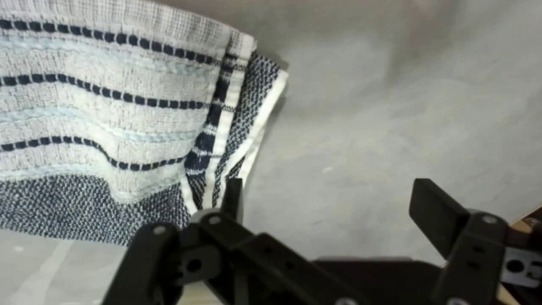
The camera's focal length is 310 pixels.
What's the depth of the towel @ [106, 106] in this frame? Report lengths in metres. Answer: 0.167 m
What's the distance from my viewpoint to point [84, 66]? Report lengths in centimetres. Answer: 16.2 cm
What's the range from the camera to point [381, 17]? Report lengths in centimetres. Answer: 19.7 cm
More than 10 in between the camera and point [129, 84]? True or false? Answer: False
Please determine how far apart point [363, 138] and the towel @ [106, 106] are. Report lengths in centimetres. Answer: 18.4 cm
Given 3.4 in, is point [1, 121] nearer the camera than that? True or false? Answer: False
